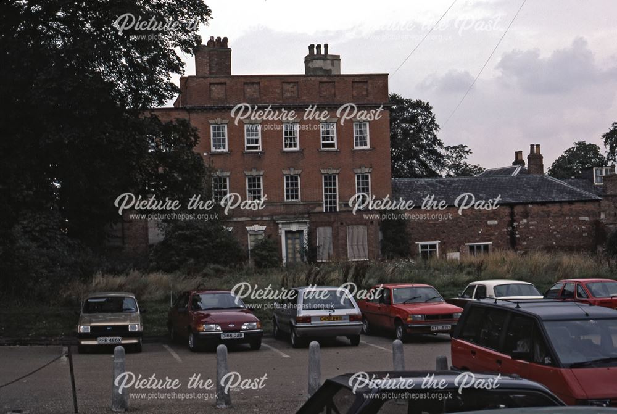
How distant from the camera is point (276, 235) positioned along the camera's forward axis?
51.6 m

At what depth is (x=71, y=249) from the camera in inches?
1292

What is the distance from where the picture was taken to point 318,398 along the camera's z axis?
6.43m

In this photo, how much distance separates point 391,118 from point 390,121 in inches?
14.9

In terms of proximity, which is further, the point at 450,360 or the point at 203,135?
the point at 203,135

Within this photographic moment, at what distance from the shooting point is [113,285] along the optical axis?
29969mm

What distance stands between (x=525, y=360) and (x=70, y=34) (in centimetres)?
1795

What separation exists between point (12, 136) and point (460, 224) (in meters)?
35.7

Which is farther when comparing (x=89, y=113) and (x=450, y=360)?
(x=89, y=113)

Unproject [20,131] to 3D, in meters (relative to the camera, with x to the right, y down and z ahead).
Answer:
(-8.79, -2.30, 23.47)

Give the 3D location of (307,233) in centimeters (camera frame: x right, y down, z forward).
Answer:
(-6, 178, 5150)

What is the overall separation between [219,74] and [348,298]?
3382cm

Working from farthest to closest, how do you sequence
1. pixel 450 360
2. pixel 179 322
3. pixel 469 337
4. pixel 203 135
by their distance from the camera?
pixel 203 135
pixel 179 322
pixel 450 360
pixel 469 337

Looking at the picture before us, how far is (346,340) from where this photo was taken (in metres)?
22.8

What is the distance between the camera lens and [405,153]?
73375 mm

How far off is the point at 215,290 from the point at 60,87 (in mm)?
7306

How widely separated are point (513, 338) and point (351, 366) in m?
7.26

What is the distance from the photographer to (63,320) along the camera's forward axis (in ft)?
82.6

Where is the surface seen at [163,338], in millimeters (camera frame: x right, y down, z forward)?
(-4512, 4081, 23859)

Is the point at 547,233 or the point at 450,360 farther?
the point at 547,233

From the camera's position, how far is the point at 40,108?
22.7 m

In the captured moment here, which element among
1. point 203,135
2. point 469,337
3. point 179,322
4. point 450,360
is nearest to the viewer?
point 469,337

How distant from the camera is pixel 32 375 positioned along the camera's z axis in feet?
53.6
